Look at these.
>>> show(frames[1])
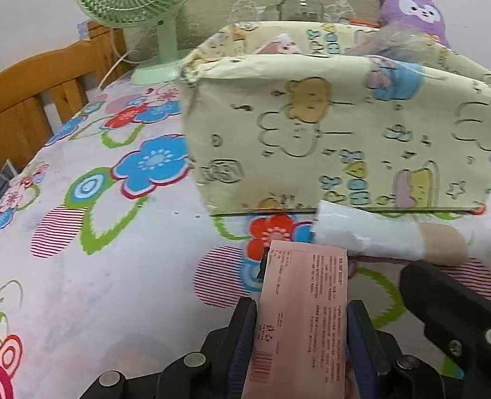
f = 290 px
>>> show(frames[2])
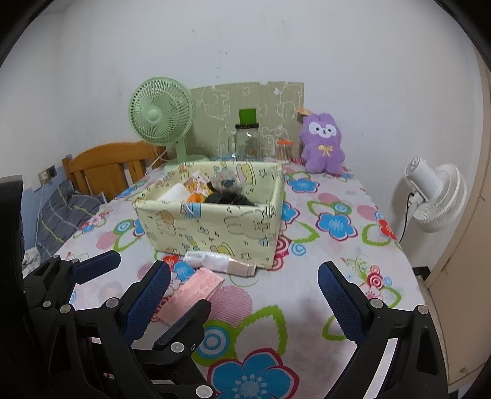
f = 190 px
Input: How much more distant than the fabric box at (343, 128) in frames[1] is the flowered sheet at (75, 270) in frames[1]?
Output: 3.5 centimetres farther.
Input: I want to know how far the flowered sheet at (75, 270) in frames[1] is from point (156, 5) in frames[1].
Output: Straight line: 37.4 centimetres.
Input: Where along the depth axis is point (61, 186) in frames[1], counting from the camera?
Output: About 24.7 centimetres from the camera.
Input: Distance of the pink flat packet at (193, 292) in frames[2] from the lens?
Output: Close to 21.1 centimetres.
